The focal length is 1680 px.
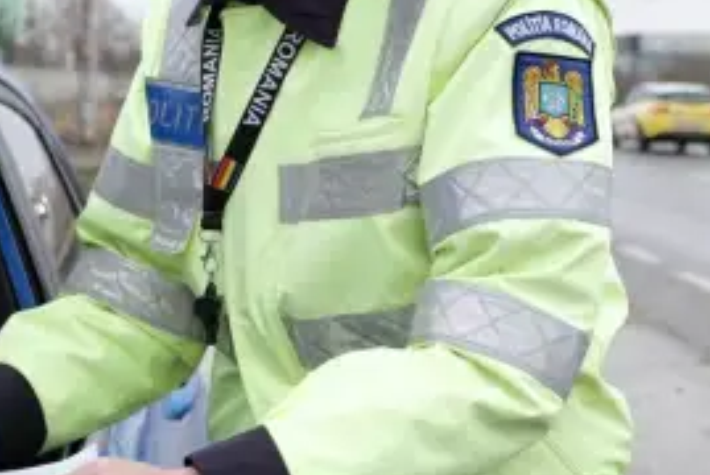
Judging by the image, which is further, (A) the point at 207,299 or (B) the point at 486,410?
(A) the point at 207,299

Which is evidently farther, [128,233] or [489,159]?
[128,233]

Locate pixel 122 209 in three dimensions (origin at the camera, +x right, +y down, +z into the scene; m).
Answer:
(-0.30, -0.04, 2.14)

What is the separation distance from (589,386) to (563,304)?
29 cm

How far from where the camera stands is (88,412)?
6.75ft

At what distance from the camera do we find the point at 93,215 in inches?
84.8

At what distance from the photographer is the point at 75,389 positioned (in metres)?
2.03

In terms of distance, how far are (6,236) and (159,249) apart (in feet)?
1.73

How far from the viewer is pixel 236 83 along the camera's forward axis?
193cm

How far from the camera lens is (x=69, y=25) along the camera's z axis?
3255 centimetres

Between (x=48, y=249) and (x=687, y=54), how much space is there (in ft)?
206

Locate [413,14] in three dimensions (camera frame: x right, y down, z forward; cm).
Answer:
(6, -24, 182)

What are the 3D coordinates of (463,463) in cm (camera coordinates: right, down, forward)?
(10, 21, 161)

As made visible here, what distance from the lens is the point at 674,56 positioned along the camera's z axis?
63069 millimetres

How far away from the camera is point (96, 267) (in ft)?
7.01

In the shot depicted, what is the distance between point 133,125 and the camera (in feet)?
7.08

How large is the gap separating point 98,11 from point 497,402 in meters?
30.9

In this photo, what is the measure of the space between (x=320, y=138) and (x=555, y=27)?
28 cm

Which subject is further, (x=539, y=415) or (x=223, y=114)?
(x=223, y=114)

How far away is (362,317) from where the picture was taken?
1834 mm

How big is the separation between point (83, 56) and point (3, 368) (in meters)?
29.3
